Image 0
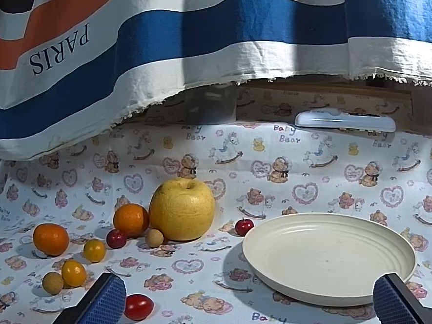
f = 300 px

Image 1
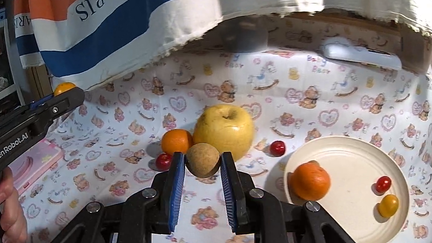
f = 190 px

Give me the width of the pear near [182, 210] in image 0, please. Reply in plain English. Looks like 8 cm.
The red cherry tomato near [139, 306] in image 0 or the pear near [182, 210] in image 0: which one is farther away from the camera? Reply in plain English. The pear is more distant.
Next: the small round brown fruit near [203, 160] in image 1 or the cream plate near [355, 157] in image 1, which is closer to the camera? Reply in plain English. The small round brown fruit is nearer the lens.
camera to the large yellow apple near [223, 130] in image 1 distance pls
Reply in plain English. It's 24 cm away.
